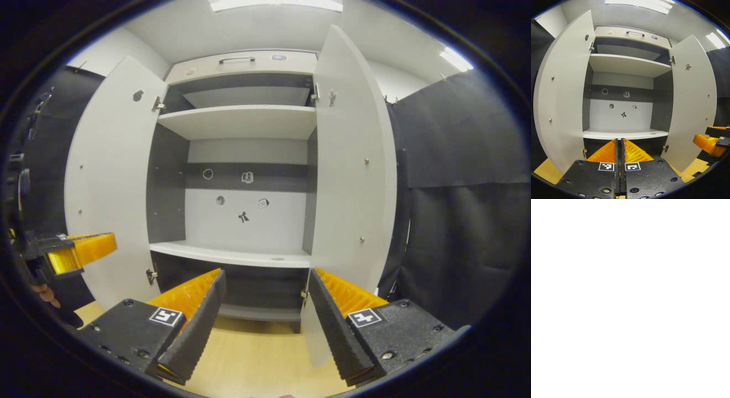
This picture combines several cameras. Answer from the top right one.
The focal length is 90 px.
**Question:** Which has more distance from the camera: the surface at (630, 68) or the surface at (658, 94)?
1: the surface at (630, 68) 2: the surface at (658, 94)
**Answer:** 2

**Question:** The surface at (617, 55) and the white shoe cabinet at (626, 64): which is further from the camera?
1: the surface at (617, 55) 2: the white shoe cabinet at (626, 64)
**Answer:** 2

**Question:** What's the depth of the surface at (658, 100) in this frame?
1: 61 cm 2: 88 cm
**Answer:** 1

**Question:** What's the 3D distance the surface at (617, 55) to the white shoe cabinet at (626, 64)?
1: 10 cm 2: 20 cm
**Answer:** 1

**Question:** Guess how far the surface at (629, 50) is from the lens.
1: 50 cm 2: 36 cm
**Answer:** 1

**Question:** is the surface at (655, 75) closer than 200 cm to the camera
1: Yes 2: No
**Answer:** 1

